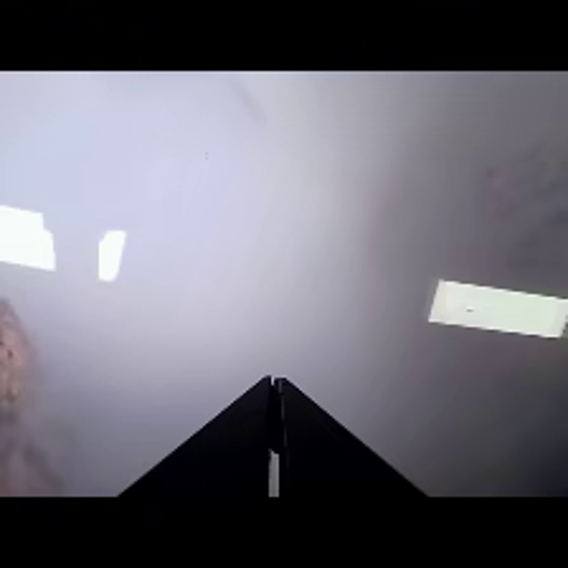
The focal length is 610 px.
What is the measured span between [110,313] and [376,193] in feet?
0.650

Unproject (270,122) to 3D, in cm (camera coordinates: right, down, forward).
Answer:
(0.3, -11.0, 39.1)

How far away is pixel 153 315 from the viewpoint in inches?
15.85

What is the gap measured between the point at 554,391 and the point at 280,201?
0.955ft

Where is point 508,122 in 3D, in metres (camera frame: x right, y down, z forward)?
(0.174, -0.123, 0.435)

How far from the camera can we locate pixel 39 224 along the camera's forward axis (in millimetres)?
369

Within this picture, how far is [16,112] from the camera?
350mm

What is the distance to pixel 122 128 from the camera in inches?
14.50

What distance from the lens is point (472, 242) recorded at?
1.485 ft

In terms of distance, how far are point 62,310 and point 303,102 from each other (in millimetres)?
204

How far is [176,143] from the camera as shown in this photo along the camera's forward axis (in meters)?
0.379

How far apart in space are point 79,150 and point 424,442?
33.8 cm

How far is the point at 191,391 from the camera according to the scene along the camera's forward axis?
1.387 ft

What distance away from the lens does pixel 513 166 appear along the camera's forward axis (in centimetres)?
44.5

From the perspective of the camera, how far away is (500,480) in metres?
0.519

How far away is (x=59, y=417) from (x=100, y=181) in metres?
0.158

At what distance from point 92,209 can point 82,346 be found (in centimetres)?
8.9

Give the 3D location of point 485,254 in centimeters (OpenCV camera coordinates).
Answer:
(16.6, -3.0, 45.8)
